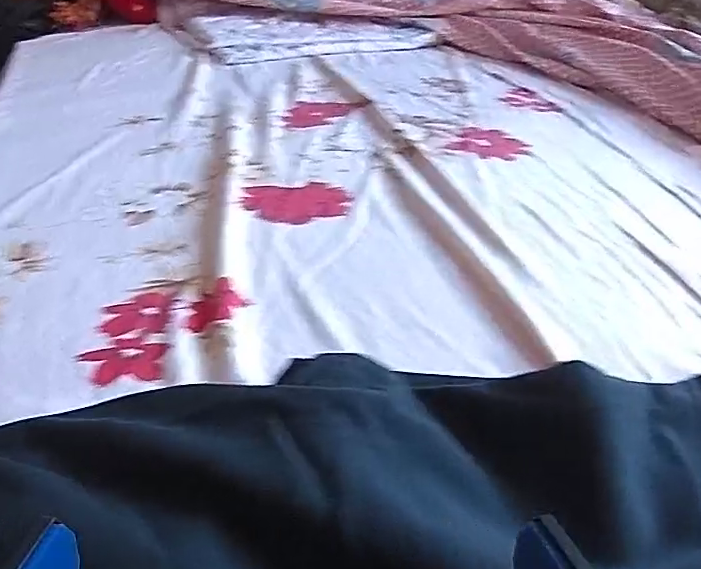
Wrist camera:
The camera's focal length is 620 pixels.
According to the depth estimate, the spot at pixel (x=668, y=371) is 0.400 m from the camera.
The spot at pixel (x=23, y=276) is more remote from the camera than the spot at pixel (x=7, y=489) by 0.211 m.
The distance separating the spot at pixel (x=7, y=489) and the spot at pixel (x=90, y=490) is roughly 0.038 m.
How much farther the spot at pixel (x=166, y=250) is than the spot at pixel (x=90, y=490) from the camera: 0.229 m.
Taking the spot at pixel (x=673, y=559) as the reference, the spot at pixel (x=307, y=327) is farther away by 0.142 m.
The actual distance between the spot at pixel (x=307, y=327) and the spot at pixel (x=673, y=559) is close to 0.268 m.
